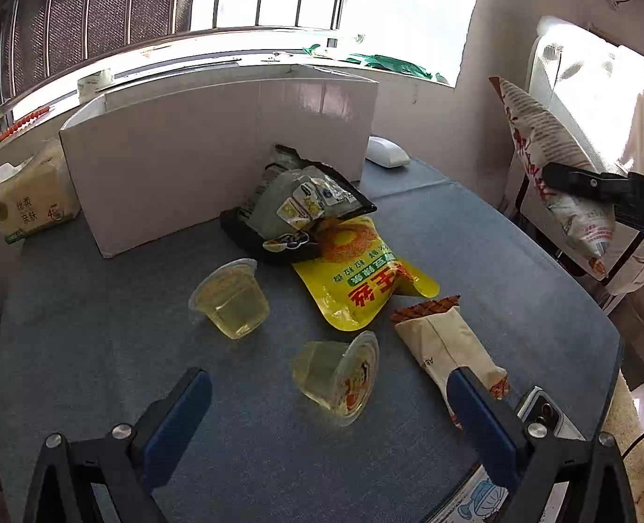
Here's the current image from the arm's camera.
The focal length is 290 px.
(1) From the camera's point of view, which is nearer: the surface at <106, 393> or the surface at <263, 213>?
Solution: I'd say the surface at <106, 393>.
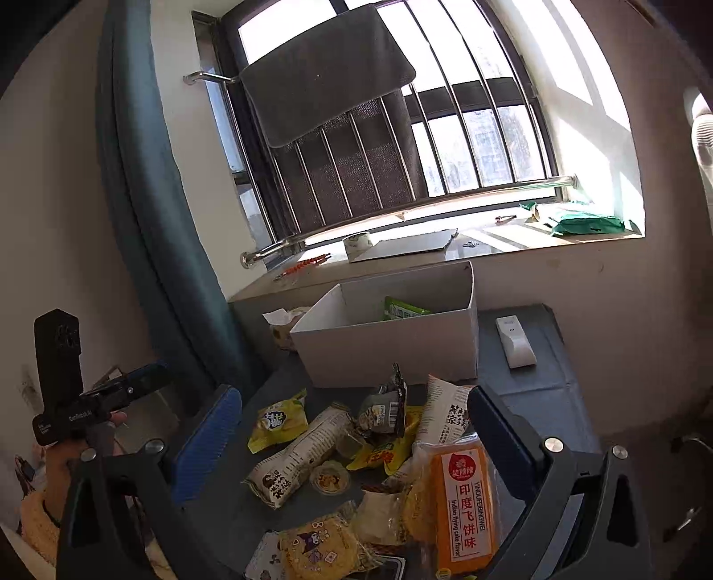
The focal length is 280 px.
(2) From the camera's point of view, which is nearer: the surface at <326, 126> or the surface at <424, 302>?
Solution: I'd say the surface at <424, 302>.
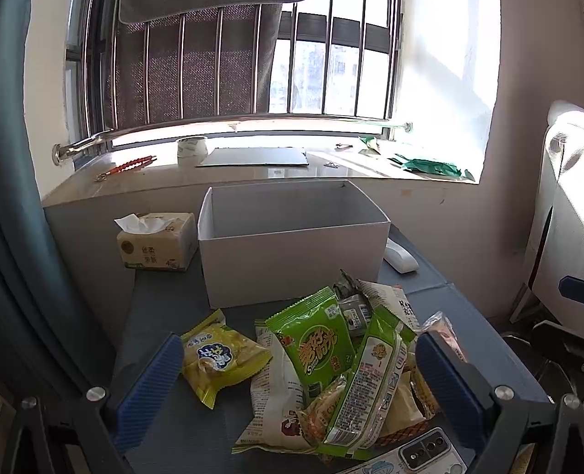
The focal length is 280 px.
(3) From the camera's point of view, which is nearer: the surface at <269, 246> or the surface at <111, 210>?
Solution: I'd say the surface at <269, 246>.
